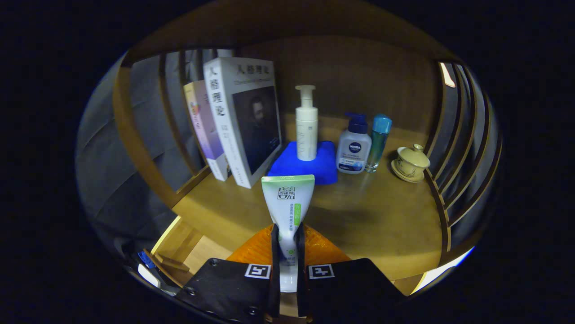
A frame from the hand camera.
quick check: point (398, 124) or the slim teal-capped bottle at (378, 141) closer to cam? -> the slim teal-capped bottle at (378, 141)
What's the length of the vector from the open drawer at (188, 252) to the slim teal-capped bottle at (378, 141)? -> 0.502 m
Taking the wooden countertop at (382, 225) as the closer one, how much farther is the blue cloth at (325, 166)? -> 0.095 m
